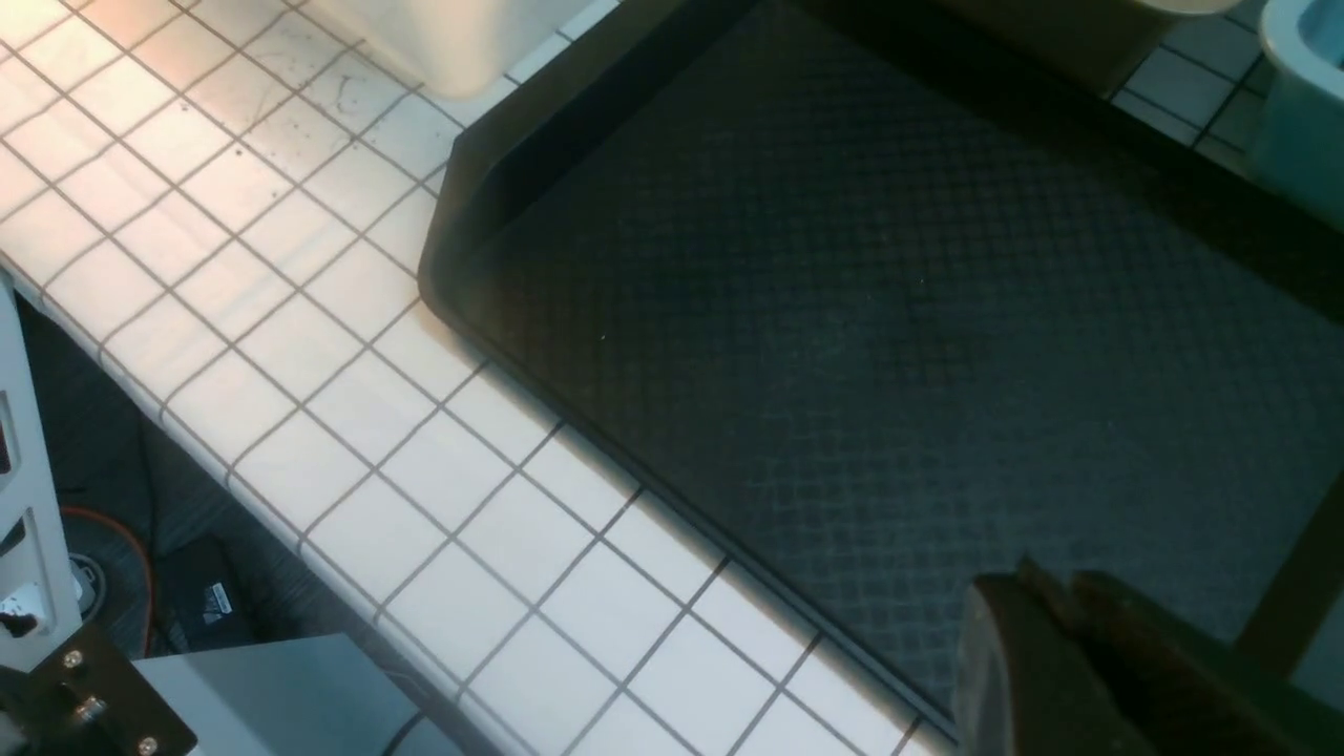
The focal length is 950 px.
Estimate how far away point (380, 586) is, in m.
0.387
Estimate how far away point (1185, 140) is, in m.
0.473
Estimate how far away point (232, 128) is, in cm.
48.1
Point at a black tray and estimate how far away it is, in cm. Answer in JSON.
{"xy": [921, 316], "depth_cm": 43.0}
